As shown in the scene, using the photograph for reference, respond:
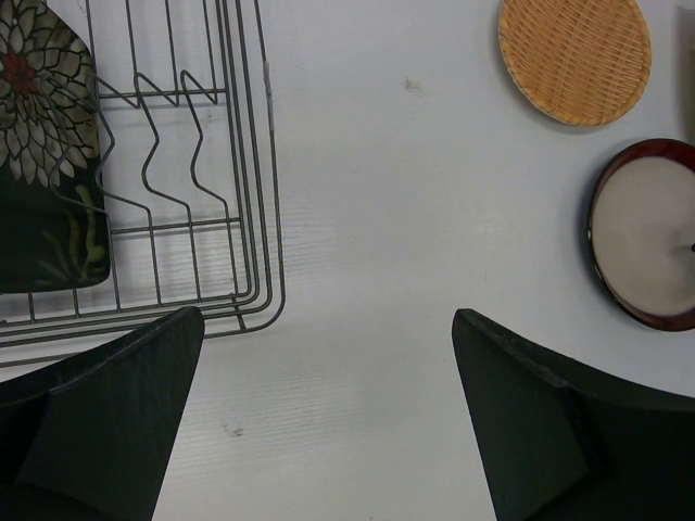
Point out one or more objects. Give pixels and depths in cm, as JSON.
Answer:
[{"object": "dark patterned square plate", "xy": [49, 163], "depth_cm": 28.7}]

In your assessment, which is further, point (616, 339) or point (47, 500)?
point (616, 339)

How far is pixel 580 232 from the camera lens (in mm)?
435

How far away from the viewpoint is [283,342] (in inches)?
14.60

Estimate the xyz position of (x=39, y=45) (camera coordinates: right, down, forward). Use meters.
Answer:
(-0.208, -0.152, 0.287)

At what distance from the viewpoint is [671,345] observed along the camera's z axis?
449mm

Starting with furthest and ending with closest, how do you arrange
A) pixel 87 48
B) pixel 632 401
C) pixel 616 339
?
1. pixel 616 339
2. pixel 87 48
3. pixel 632 401

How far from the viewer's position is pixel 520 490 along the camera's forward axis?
0.312ft

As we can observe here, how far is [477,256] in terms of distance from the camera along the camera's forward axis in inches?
16.18

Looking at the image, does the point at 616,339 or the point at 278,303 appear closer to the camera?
the point at 278,303

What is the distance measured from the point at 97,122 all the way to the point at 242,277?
17.4cm

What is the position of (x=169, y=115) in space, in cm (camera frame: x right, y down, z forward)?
(-14.9, -13.0, 36.1)

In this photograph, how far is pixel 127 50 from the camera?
1.163ft

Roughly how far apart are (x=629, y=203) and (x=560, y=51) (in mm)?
175

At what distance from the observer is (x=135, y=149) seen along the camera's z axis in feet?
1.157

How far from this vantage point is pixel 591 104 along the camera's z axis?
42.9 centimetres

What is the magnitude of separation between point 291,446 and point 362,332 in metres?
0.116

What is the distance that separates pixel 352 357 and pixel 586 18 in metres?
0.424
